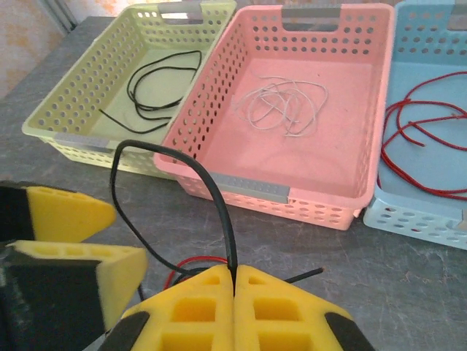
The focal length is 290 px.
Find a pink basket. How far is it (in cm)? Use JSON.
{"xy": [315, 178], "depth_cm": 33.3}
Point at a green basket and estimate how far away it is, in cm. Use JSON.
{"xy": [147, 33], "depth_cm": 51.9}
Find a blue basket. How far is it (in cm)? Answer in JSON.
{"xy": [430, 50], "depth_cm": 38.5}
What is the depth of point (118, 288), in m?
0.137
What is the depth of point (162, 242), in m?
0.331
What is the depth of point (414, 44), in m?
0.385
